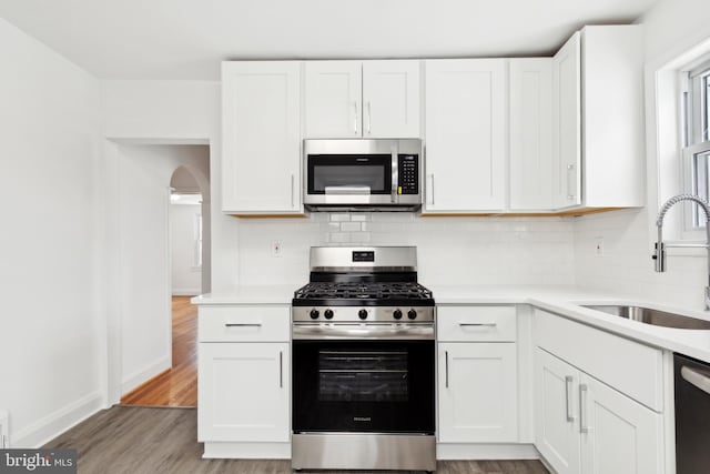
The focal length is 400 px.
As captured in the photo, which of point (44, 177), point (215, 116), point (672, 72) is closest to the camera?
point (672, 72)

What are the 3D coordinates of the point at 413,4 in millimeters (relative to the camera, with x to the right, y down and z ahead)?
(296, -1178, 2021)

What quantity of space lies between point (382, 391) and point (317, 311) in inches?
21.3

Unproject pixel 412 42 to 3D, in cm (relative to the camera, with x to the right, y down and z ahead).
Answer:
(34, -116, 237)

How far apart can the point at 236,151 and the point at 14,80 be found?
125cm

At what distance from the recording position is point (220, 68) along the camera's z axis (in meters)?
2.74

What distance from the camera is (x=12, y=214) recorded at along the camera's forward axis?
7.22ft

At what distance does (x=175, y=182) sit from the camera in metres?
6.80

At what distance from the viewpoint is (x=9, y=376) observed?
2.18 meters

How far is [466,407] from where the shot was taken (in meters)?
2.14

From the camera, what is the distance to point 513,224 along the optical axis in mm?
2822

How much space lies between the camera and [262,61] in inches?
99.7

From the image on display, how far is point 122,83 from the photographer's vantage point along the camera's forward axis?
2928mm

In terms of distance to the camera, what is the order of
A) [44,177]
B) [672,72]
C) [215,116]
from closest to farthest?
1. [672,72]
2. [44,177]
3. [215,116]

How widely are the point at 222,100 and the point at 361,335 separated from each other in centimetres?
166

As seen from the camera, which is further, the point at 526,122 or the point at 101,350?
the point at 101,350

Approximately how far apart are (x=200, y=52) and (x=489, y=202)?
204cm

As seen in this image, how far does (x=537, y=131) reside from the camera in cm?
245

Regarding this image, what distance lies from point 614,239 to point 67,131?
3517mm

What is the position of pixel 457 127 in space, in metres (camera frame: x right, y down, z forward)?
(0.64, -0.68, 2.47)

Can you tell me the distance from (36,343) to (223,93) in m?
1.87

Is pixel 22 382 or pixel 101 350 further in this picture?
pixel 101 350
